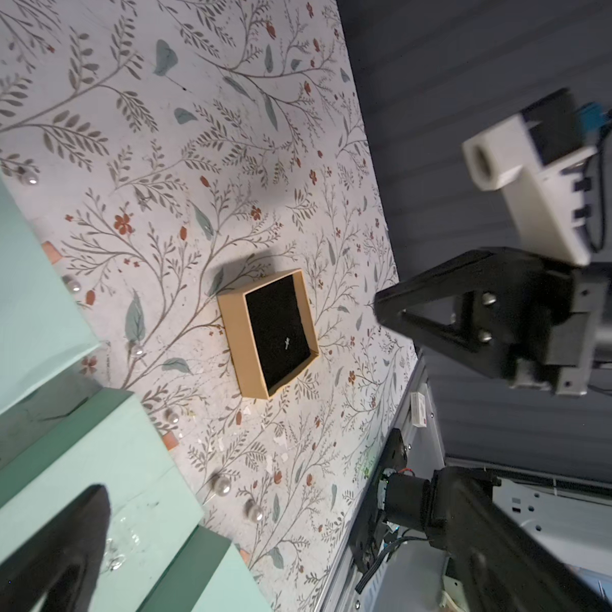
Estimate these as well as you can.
**Question:** From the tips of the fingers, how far forward along the approach axis is the tray at column 232, row 339?
A. 0.18 metres
B. 0.28 metres
C. 0.12 metres
**Answer:** A.

**Question:** If the hand keeps moving straight where it points, how far until the fingertips are level with the earrings at column 221, row 485?
A. 0.05 metres
B. 0.08 metres
C. 0.12 metres
D. 0.04 metres
**Answer:** C.

**Question:** Estimate how far the earrings at column 221, row 485 sits to the left or right of the gripper tips.
A. right: 0.04 metres
B. left: 0.04 metres
**Answer:** B.

